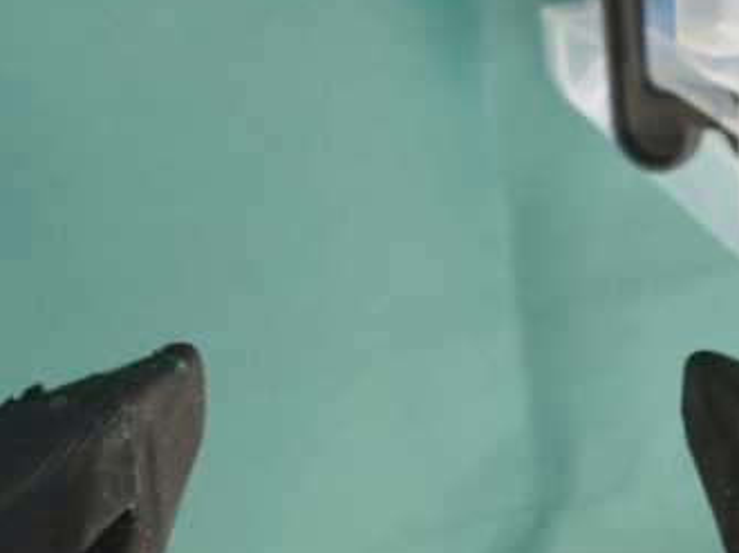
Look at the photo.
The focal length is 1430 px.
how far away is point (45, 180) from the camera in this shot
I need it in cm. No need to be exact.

39 cm

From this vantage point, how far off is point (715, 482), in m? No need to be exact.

0.15 m

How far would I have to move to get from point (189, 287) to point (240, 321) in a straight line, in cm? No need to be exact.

2 cm

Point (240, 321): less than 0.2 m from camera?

nope

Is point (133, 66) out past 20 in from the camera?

nope

